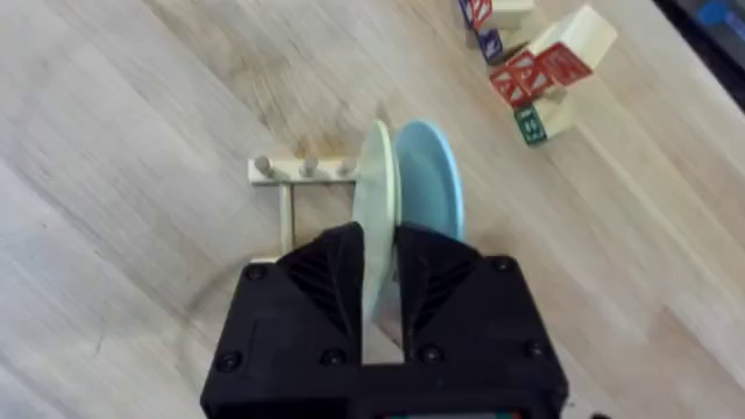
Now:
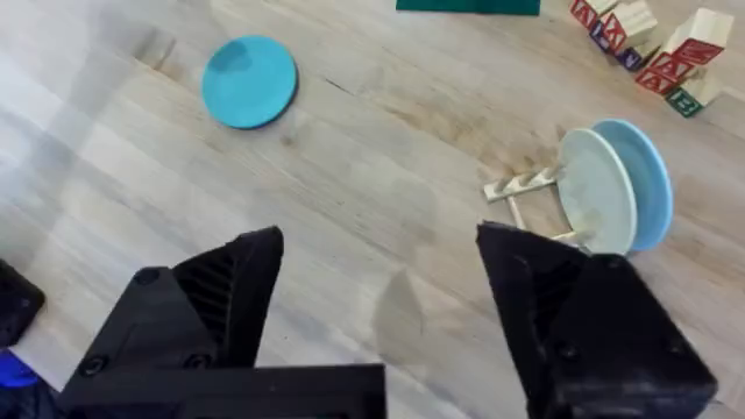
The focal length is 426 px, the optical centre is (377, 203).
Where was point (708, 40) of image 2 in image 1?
[579, 53]
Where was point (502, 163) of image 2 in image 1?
[290, 133]
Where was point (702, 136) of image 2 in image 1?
[536, 172]
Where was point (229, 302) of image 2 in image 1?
on the gripper
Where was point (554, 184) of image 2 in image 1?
[352, 183]
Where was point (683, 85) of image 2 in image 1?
[536, 103]
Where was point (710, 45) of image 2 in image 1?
[579, 62]
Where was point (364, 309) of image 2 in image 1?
[10, 296]
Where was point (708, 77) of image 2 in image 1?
[565, 103]
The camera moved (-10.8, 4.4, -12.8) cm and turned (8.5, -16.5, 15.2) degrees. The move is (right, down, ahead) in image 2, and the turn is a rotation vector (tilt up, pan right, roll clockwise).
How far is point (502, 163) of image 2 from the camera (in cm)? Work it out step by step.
Match in image 1: (290, 133)
Lens distortion: small
Without the rotation = (290, 133) rotated by (-8.5, 16.5, -15.2) degrees = (406, 206)
Shift in x = 406 - 502 = -96 px
Pixels from centre = 406 - 377 = 29 px
Depth = (focal length * move right - pixels from centre * move ahead) / shift = (426 * (-10.8) - 29 * (-12.8)) / (-96) = (-4600.8 - (-371.2)) / (-96) = -4229.6 / (-96) = 44.1 cm
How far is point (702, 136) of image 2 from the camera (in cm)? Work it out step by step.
Match in image 1: (536, 172)
Lens distortion: small
Without the rotation = (536, 172) rotated by (-8.5, 16.5, -15.2) degrees = (686, 170)
Shift in y = 170 - 136 = 34 px
Pixels from centre = 170 - 203 = -33 px
Depth = (focal length * move down - pixels from centre * move ahead) / shift = (426 * 4.4 - (-33) * (-12.8)) / 34 = (1874.4 - 422.4) / 34 = 1452 / 34 = 42.7 cm
